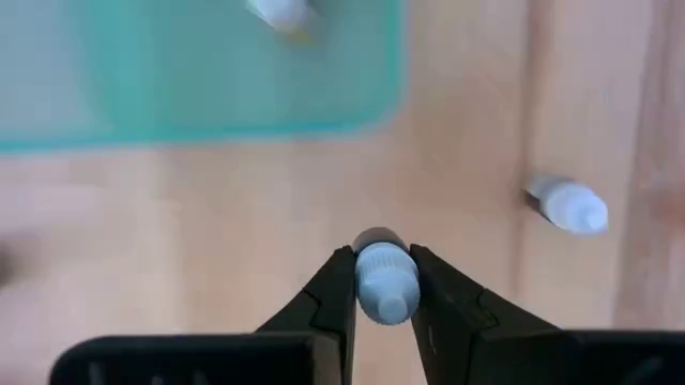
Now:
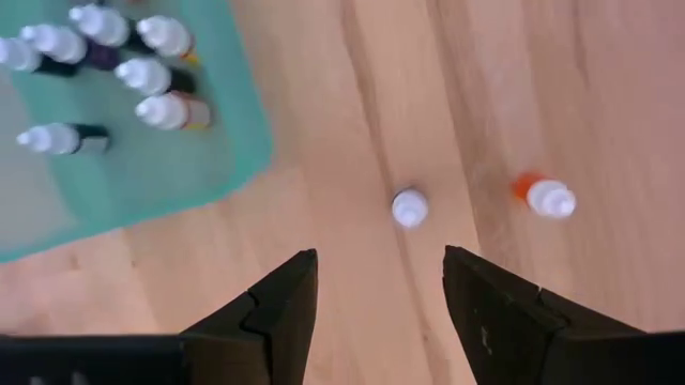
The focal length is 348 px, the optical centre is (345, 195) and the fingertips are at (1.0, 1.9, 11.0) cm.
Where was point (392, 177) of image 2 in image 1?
[531, 161]
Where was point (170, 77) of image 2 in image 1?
out of view
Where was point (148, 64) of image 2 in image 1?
out of view
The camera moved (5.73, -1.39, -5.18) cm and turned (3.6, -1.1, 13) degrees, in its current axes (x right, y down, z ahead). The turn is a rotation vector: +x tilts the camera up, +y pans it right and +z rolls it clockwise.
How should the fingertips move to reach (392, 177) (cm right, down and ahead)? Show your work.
In image 1: (531, 161)
Lens distortion: small
Corrected for the turn = (531, 161) rotated by (-3.6, 1.1, -13) degrees = (528, 141)
Shift in x = 528 − 392 = 136 px
Pixels from centre = 528 − 345 = 183 px
Depth = (focal length × move right − pixels from centre × move ahead) ÷ shift = (348 × 5.73 − 183 × (-5.18)) ÷ 136 = (1994.04 − (-947.94)) ÷ 136 = 2941.98 ÷ 136 = 21.6 cm
Right of the camera = (x − centre x) × depth ÷ focal length = (392 − 345) × 21.6 ÷ 348 = 2.9 cm
Down from the camera = (y − centre y) × depth ÷ focal length = (177 − 195) × 21.6 ÷ 348 = -1.1 cm
Offset = (right, down, depth) − fingertips = (2.9, -1.1, 21.6) − (1.0, 1.9, 11.0) = (1.9, -3.0, 10.6) cm
Is that point where the fingertips would close? no
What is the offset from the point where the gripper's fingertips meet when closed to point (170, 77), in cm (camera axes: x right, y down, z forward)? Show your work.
In image 1: out of view, so can't triangulate
Depth by eye ≈ 19.6 cm
Right of the camera ≈ -10.0 cm
Down from the camera ≈ -6.8 cm
Offset = (right, down, depth) − fingertips = (-10.0, -6.8, 19.6) − (1.0, 1.9, 11.0) = (-11.0, -8.7, 8.6) cm
Is that point where the fingertips would close? no
